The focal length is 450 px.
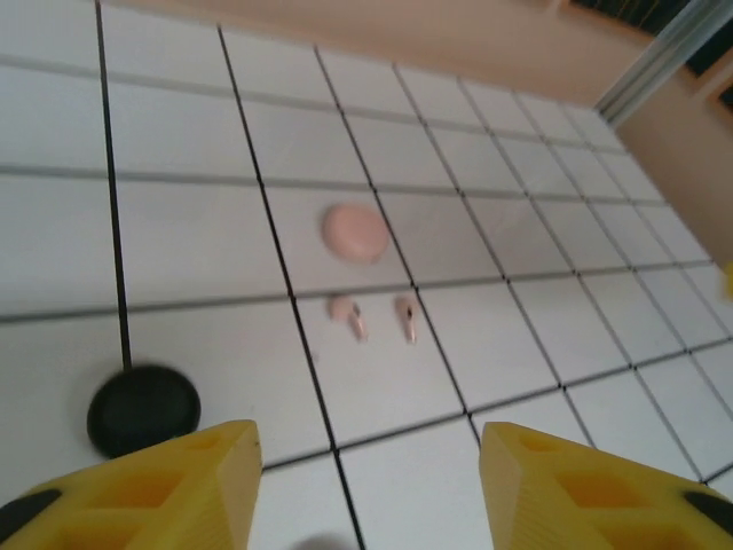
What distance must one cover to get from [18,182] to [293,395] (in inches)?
8.09

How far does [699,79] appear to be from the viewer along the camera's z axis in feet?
2.186

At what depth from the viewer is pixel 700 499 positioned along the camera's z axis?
6.2cm

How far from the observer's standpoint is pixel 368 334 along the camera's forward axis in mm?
304

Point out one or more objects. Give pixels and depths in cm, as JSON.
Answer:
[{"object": "black round case", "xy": [143, 407], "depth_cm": 21.4}]

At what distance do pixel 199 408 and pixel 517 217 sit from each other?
1.173ft

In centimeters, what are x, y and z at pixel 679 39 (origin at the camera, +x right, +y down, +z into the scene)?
(46.8, -35.3, 66.5)

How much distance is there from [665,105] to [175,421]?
820 mm

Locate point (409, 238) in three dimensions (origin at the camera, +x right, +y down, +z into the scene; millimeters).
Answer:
(37, -32, 377)

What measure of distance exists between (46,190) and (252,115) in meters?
0.171

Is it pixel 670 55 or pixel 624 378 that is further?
pixel 670 55

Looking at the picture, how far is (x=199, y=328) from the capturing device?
10.29 inches

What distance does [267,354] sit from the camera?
0.270 meters

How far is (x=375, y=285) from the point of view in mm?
333

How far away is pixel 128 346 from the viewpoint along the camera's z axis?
9.45 inches

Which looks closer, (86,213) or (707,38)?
(86,213)

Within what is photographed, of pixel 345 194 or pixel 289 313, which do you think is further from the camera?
pixel 345 194

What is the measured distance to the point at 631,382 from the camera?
39.3 centimetres
